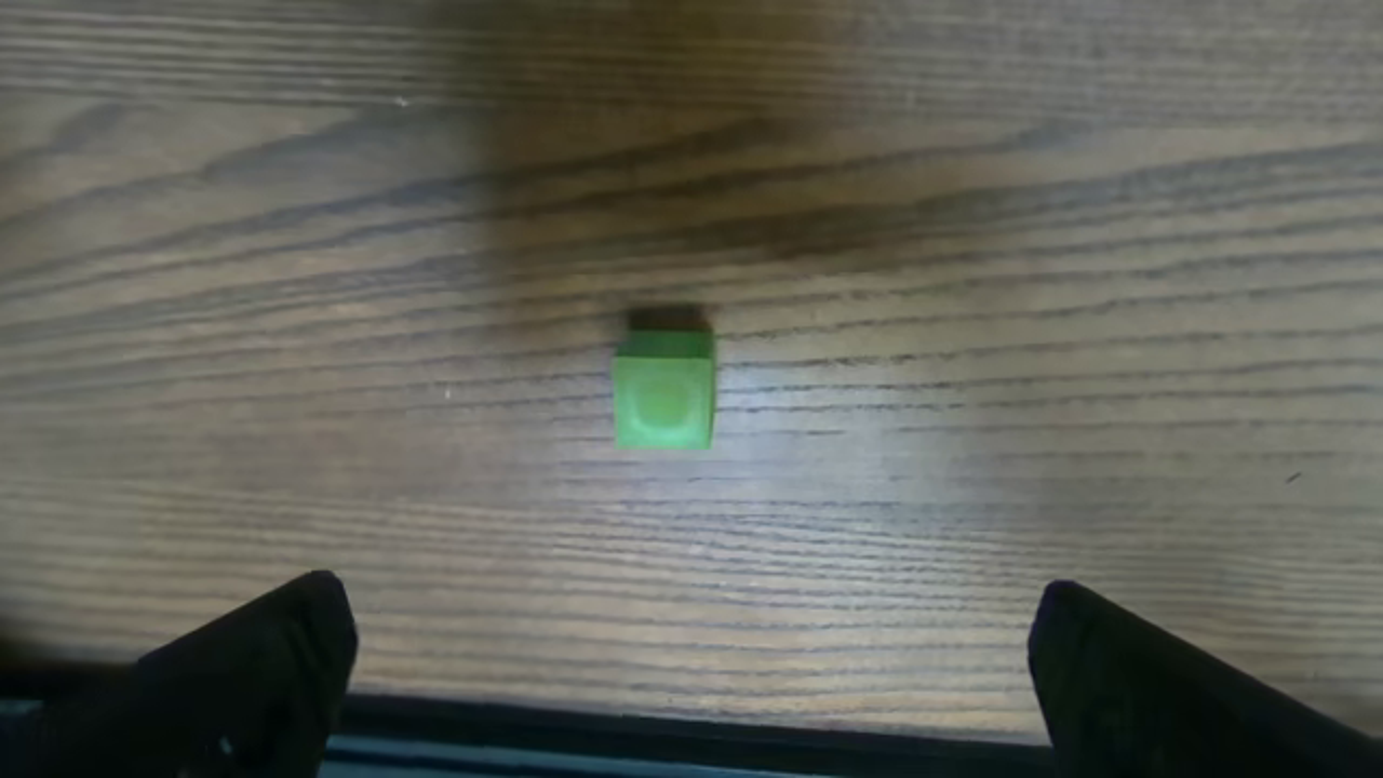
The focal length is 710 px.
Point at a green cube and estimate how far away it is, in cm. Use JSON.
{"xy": [664, 359], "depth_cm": 18.1}
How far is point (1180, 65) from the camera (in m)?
0.170
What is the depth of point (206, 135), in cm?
19.5
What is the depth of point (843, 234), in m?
0.191
